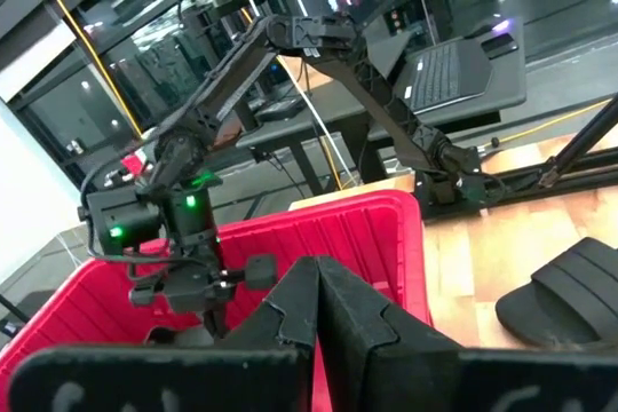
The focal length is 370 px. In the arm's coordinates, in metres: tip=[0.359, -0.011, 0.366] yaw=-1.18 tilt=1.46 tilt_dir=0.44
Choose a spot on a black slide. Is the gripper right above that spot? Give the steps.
Black slide: at (577, 309)
Going straight down, the gripper lands: below the image
Offset right in the image ~ 0.192 m
Offset up in the image ~ 0.216 m
Image right, in the arm's axes = (cos(yaw), sin(yaw)) = (cos(-1.18), sin(-1.18)) = (0.381, -0.925)
Image up, in the arm's axes = (-sin(yaw), cos(yaw)) = (0.925, 0.381)
Move = offset right * image right + offset up * image up = 0.192 * (0.381, -0.925) + 0.216 * (0.925, 0.381) = (0.273, -0.095) m
New position = tip + move = (0.359, -0.011) + (0.273, -0.095) = (0.632, -0.106) m
Length of the move = sqrt(0.273**2 + (-0.095)**2) = 0.289 m
Lined up (within 0.02 m)? 0.289 >= 0.02, so no
